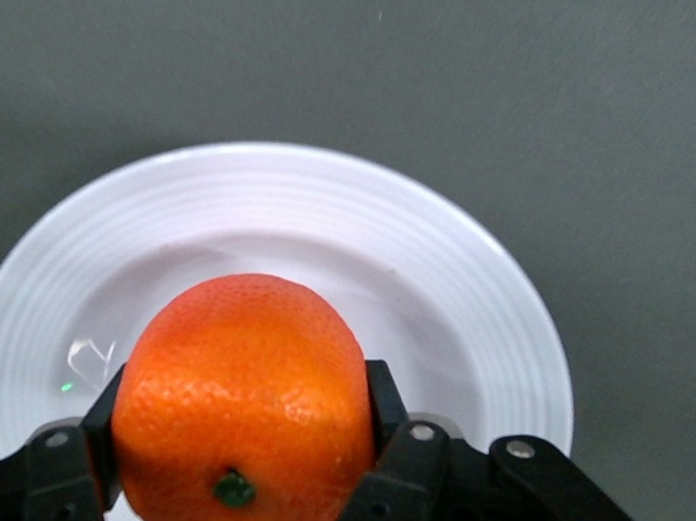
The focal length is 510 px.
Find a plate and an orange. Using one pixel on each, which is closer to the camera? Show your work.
Plate: pixel (435, 299), depth ≈ 17.6 cm
Orange: pixel (241, 418), depth ≈ 11.0 cm
Comparison: 11.0 < 17.6
Answer: orange
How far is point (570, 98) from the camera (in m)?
0.182
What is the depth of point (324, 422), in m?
0.115
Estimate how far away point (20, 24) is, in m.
0.185
